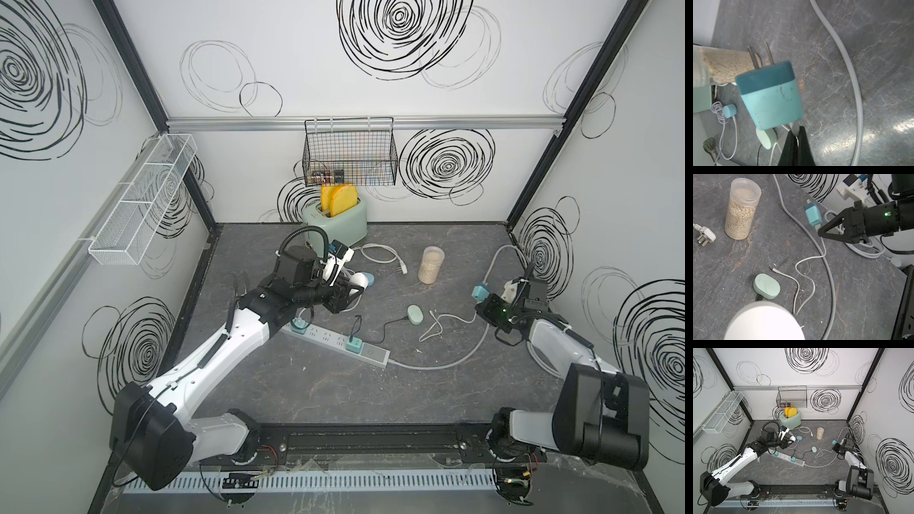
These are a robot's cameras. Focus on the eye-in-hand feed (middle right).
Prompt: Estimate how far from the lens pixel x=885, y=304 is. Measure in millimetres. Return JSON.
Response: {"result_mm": 556}

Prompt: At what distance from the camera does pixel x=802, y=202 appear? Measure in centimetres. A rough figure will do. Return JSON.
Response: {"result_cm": 65}

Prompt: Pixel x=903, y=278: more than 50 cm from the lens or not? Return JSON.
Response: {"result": true}

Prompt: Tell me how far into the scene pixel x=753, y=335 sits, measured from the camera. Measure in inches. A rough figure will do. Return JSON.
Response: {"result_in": 3}

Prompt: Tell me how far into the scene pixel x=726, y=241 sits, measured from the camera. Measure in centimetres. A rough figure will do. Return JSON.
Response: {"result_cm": 42}

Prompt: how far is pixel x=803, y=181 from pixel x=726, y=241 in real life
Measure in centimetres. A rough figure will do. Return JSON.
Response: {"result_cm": 44}

